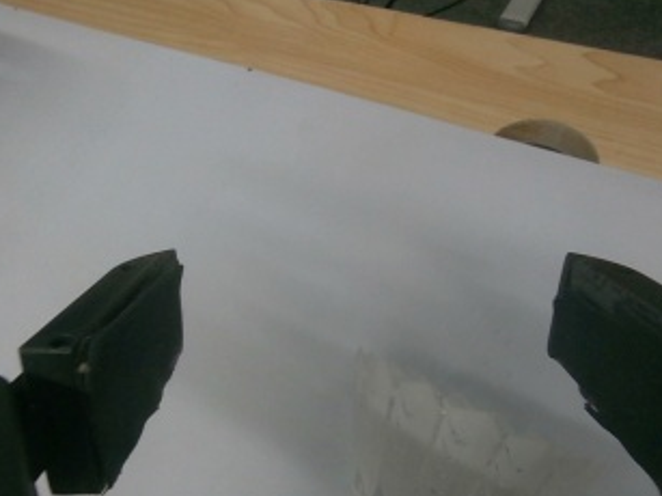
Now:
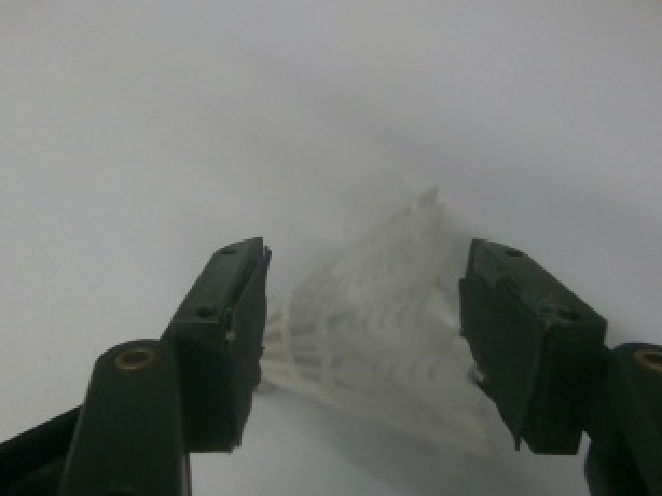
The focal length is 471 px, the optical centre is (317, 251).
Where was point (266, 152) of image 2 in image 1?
[268, 391]
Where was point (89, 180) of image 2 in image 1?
hidden
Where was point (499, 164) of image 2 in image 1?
[514, 377]
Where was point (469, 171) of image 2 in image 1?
[484, 389]
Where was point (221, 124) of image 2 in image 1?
[217, 363]
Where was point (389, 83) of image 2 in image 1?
[383, 296]
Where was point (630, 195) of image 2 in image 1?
hidden
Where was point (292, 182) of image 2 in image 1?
[300, 425]
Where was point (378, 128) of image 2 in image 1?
[381, 349]
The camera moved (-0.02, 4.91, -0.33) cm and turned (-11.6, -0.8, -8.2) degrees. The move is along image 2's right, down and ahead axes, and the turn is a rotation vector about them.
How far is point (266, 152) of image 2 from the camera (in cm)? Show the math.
Match in image 1: (268, 391)
Lens distortion: small
Corrected for the turn = (268, 391) rotated by (11.6, 0.8, 8.2) degrees = (264, 284)
Disparity in y = 284 - 152 = 132 px
Pixels from centre = 284 - 251 = 33 px
Depth = (focal length · move down - pixels from centre · move ahead) / disparity = (471 · 4.91 - 33 · (-0.33)) / 132 = (2312.61 - (-10.89)) / 132 = 2323.5 / 132 = 17.6 cm
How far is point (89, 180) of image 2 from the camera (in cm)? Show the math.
Match in image 1: hidden, so can't triangulate
Depth by eye ≈ 17.7 cm
